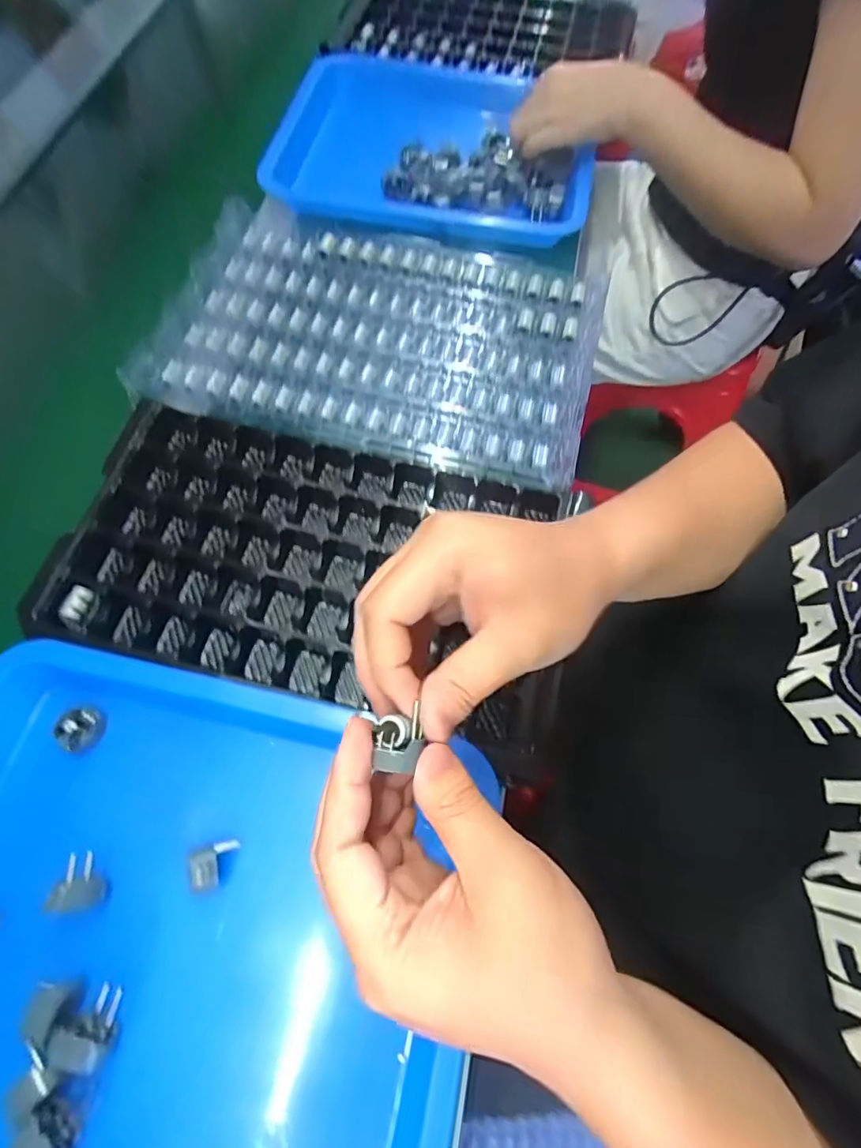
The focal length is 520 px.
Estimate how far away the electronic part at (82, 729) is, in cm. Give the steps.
Opposite edges: (53, 729), (104, 729)
Physical span ≈ 3.3 cm
Apparent span = 104 - 53 = 51 px
Distance = focal length × physical span / apparent span = 520 × 3.3 / 51 = 33.6 cm
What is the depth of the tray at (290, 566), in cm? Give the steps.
Opposite edges: (56, 548), (556, 696)
Physical span ≈ 37.9 cm
Apparent span = √((556 - 56)² + (696 - 548)²) = 521 px
Distance = focal length × physical span / apparent span = 520 × 37.9 / 521 = 37.8 cm
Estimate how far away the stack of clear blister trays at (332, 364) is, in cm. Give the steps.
Opposite edges: (123, 363), (576, 454)
Physical span ≈ 41.2 cm
Apparent span = √((576 - 123)² + (454 - 363)²) = 462 px
Distance = focal length × physical span / apparent span = 520 × 41.2 / 462 = 46.4 cm
